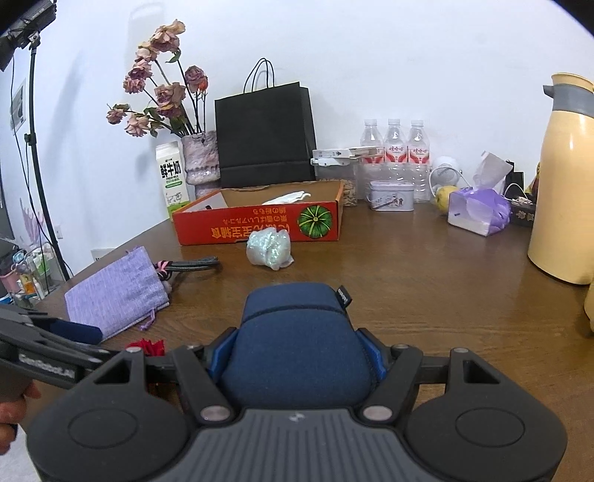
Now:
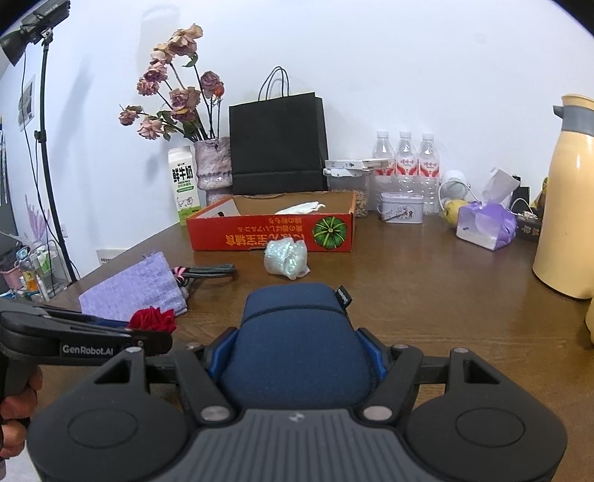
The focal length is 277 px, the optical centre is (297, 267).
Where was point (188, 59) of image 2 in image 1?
[171, 55]
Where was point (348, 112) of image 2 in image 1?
[335, 101]
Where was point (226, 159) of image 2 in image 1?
[213, 153]
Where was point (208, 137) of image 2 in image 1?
[195, 132]
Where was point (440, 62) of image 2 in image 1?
[428, 48]
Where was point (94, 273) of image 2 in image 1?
[82, 271]
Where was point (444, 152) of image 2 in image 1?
[435, 139]
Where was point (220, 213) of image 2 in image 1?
[207, 207]
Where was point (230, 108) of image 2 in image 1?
[216, 101]
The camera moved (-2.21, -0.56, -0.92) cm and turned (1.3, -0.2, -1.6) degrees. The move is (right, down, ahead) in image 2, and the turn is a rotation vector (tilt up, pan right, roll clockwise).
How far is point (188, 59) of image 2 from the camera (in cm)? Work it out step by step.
Match in image 1: (171, 55)
Lens distortion: too large to triangulate
Depth ~ 68.1 cm
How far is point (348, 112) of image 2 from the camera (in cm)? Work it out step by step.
Match in image 1: (335, 101)
Lens distortion: too large to triangulate
Depth ~ 66.3 cm
